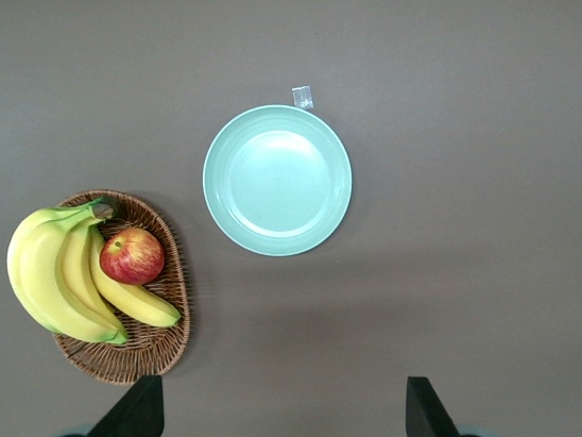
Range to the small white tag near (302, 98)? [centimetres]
54.7
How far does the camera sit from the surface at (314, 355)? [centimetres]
59.2
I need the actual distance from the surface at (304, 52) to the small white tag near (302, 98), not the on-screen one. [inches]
2.3
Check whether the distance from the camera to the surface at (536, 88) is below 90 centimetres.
Yes.
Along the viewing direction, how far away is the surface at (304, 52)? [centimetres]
53.9
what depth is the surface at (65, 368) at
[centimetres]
63.7
